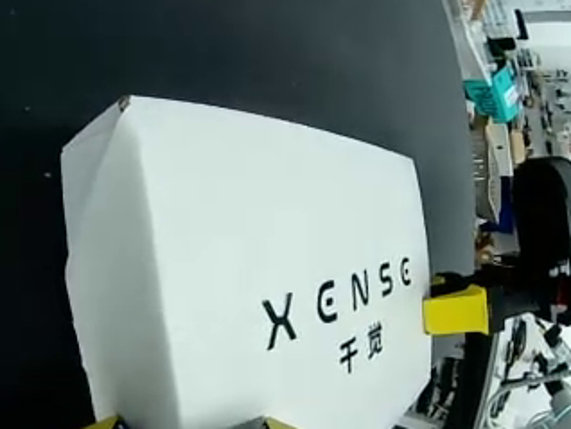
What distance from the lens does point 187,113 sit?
9.5cm

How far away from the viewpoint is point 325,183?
0.141 meters

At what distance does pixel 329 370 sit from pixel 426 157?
310 millimetres

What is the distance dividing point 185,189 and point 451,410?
1.359m

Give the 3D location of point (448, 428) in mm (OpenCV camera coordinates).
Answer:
(622, 698, 1104)

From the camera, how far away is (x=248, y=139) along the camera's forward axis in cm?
11.1

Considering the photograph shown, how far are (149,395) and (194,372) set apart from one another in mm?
14

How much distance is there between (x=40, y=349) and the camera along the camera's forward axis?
0.095 m

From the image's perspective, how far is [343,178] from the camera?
0.153 meters

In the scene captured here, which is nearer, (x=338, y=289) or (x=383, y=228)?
(x=338, y=289)

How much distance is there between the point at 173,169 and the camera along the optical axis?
0.088 m

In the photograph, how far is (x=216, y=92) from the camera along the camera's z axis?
159 millimetres

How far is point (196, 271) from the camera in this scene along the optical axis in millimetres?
89

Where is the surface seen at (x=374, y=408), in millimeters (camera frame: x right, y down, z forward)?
(48, 92, 167)

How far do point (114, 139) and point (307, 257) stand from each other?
7.2 centimetres

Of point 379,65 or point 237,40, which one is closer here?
point 237,40

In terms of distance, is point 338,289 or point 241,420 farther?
point 338,289

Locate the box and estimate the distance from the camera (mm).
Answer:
(248, 277), 102 mm
